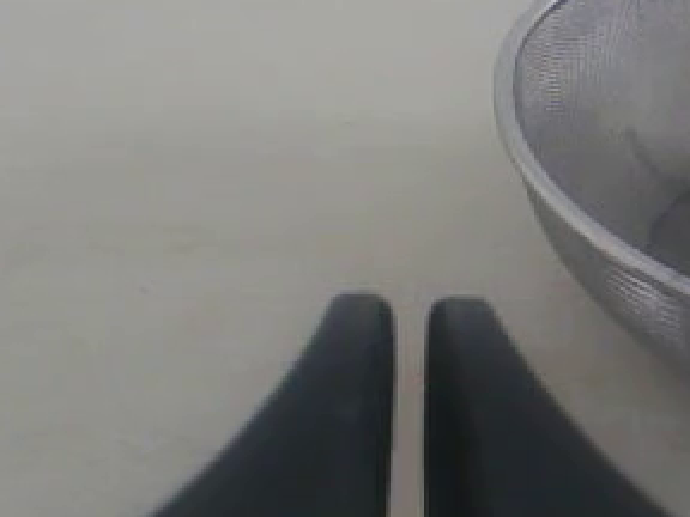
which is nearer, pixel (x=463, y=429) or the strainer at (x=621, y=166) Pretty sure it's pixel (x=463, y=429).
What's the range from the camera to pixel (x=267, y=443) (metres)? Close to 0.088 metres.
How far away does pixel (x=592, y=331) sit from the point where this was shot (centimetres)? Close to 39.0 centimetres.
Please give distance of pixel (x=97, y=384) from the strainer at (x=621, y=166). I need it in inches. It comes to 7.7 inches.
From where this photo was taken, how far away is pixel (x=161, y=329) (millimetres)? Roughly 408 millimetres.
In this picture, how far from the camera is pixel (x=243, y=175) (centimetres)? It's about 47.2 centimetres away.
